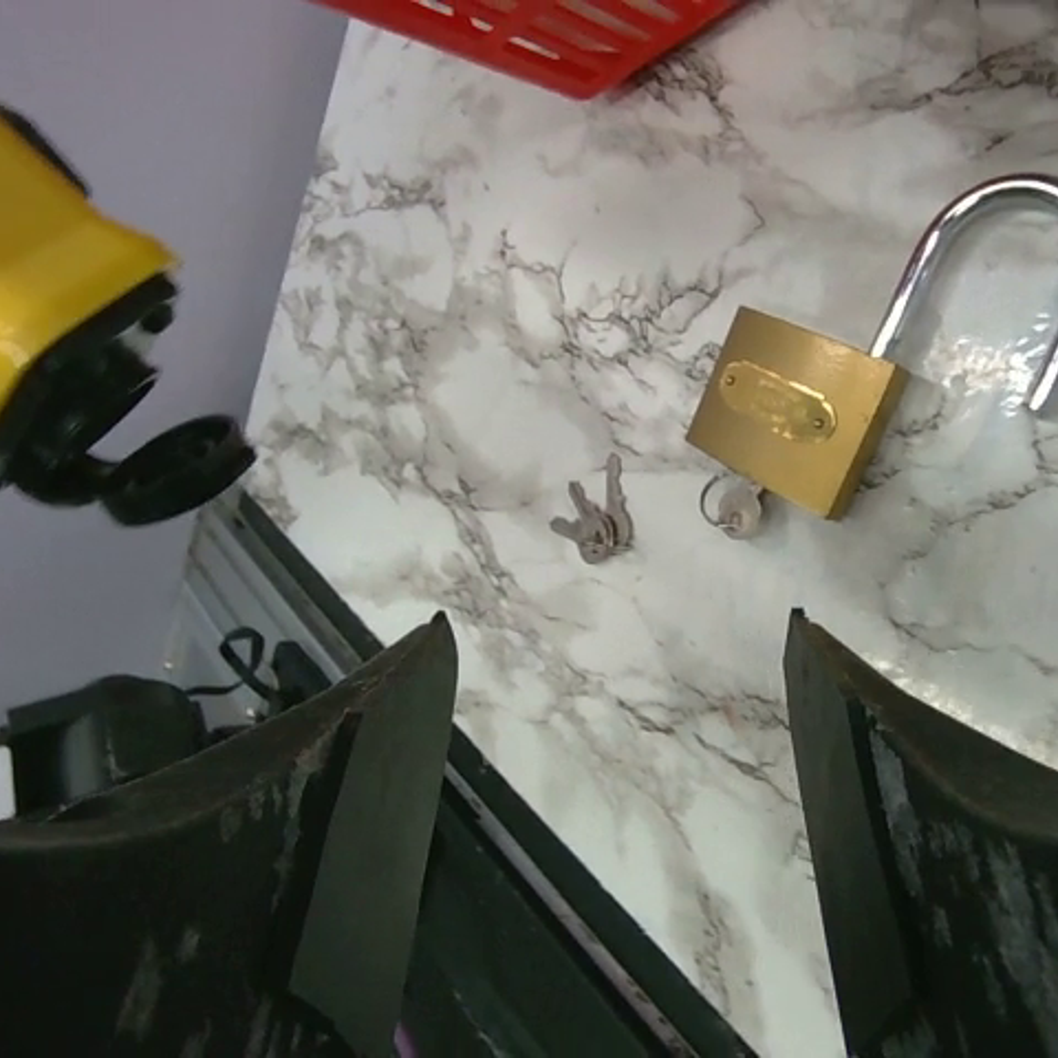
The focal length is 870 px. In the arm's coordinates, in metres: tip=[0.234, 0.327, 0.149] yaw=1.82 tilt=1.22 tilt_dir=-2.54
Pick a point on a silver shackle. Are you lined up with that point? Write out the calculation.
Silver shackle: pixel (1028, 188)
Going straight down, the gripper lands at: (957, 667)
Offset right in the picture ≈ 0.037 m
Offset up in the picture ≈ 0.127 m
Picture right, in the arm's axes = (cos(yaw), sin(yaw)) = (cos(1.82), sin(1.82)) = (-0.247, 0.969)
Picture up, in the arm's axes = (-sin(yaw), cos(yaw)) = (-0.969, -0.247)
Move = offset right × picture right + offset up × picture up = 0.037 × (-0.247, 0.969) + 0.127 × (-0.969, -0.247) = (-0.132, 0.004) m
Target = tip + move = (0.234, 0.327) + (-0.132, 0.004) = (0.102, 0.331) m
Distance to move = √((-0.132)² + 0.004²) = 0.132 m
Lined up (within 0.02 m)? 0.132 ≥ 0.02, so no
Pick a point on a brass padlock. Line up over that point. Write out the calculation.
Brass padlock: pixel (796, 406)
Going straight down, the gripper lands at: (957, 667)
Offset right in the picture ≈ -0.036 m
Offset up in the picture ≈ 0.081 m
Picture right, in the arm's axes = (cos(yaw), sin(yaw)) = (cos(1.82), sin(1.82)) = (-0.247, 0.969)
Picture up, in the arm's axes = (-sin(yaw), cos(yaw)) = (-0.969, -0.247)
Move = offset right × picture right + offset up × picture up = -0.036 × (-0.247, 0.969) + 0.081 × (-0.969, -0.247) = (-0.070, -0.055) m
Target = tip + move = (0.234, 0.327) + (-0.070, -0.055) = (0.164, 0.272) m
Distance to move = √((-0.070)² + (-0.055)²) = 0.089 m
Lined up already (within 0.02 m)? 0.089 ≥ 0.02, so no
